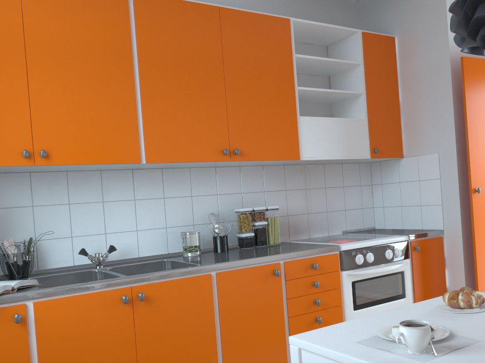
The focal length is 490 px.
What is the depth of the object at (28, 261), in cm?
252.7
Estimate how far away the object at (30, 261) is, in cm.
254.9
